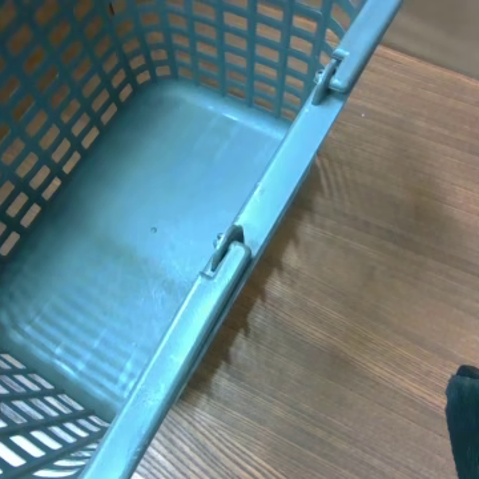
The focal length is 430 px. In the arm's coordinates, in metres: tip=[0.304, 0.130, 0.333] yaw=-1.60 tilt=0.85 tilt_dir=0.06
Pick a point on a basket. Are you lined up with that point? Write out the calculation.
Basket: pixel (57, 147)
Spot straight below the gripper: (258, 411)
Offset right in the picture: about -0.200 m
Offset up in the picture: about 0.254 m
Picture right, in the arm's axes = (cos(yaw), sin(yaw)) = (cos(-1.60), sin(-1.60)) = (-0.029, -1.000)
Picture up, in the arm's axes = (-sin(yaw), cos(yaw)) = (1.000, -0.029)
Move = offset right * picture right + offset up * picture up = -0.200 * (-0.029, -1.000) + 0.254 * (1.000, -0.029) = (0.260, 0.193) m
New position = tip + move = (0.304, 0.130) + (0.260, 0.193) = (0.564, 0.323) m
Length of the move = sqrt(0.260^2 + 0.193^2) = 0.324 m
Lined up (within 0.02 m)? 0.324 >= 0.02, so no
